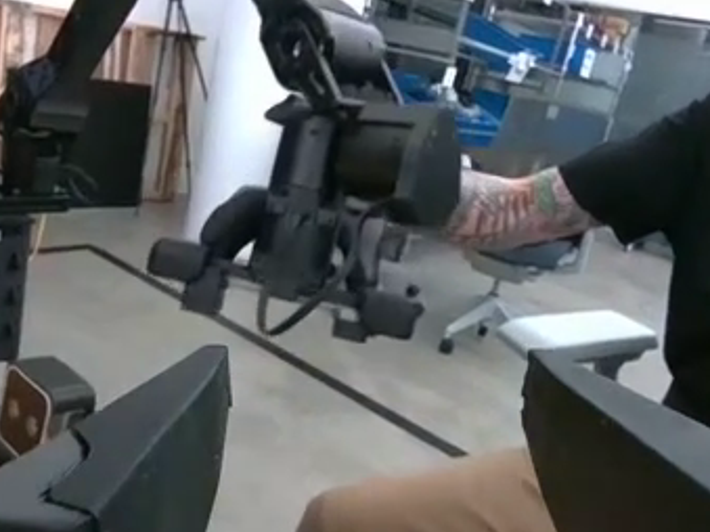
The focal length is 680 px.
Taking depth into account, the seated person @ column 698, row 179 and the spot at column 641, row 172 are 0.05 meters apart.
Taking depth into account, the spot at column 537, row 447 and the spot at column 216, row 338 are 2.58 meters apart.
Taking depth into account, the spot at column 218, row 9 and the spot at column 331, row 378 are 2.23 meters apart.
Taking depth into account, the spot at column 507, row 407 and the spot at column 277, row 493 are 1.15 meters apart.
